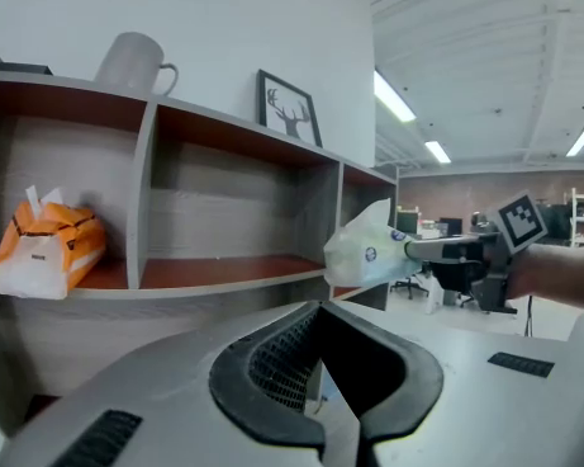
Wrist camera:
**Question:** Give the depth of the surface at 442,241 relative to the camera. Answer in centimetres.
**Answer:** 21.6 centimetres

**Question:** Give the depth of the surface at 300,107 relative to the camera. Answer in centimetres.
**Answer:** 38.8 centimetres

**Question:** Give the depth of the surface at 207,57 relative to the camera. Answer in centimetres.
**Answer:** 27.7 centimetres

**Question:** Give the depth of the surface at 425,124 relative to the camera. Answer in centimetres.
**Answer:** 250.5 centimetres

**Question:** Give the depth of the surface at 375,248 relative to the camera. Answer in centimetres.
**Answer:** 24.4 centimetres

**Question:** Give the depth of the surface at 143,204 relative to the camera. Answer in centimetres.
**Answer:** 22.0 centimetres

